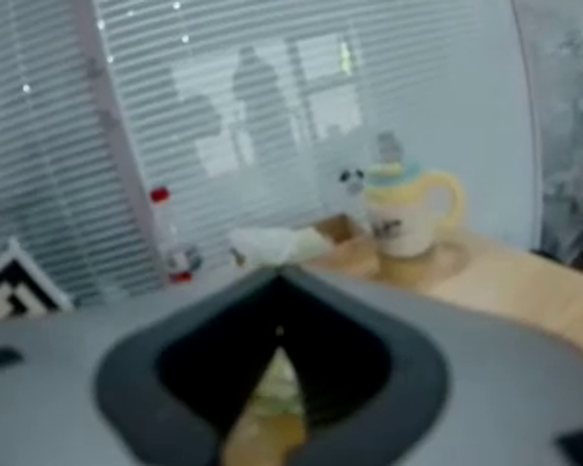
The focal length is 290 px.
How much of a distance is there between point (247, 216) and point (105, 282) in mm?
327

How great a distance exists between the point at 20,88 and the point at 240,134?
444 millimetres

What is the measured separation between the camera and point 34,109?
0.400m

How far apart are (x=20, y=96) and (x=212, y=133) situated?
388 mm

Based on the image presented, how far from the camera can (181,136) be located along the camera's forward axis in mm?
507

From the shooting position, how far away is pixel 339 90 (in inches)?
21.74

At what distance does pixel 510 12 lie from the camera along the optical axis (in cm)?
58.6

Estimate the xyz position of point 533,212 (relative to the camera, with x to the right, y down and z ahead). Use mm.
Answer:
(849, -10, 902)

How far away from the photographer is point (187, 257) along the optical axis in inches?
19.25

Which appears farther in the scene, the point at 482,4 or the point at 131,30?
the point at 482,4

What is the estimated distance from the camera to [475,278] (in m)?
0.435

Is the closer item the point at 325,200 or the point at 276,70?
the point at 276,70

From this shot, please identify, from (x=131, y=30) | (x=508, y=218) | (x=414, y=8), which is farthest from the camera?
(x=508, y=218)

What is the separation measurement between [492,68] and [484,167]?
0.282m

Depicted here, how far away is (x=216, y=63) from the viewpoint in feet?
1.536

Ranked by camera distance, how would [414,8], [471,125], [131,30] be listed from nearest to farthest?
1. [131,30]
2. [414,8]
3. [471,125]

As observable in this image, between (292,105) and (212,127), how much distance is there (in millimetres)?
165

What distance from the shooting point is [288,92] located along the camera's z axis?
52.7 centimetres

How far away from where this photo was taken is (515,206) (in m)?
0.855

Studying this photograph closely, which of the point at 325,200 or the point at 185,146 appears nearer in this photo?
the point at 185,146

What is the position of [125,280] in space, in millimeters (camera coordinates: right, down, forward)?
(-333, 114, 576)

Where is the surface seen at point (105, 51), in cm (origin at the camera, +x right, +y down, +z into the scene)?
(-34.3, -30.4, 39.9)

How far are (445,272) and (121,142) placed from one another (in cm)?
60.0
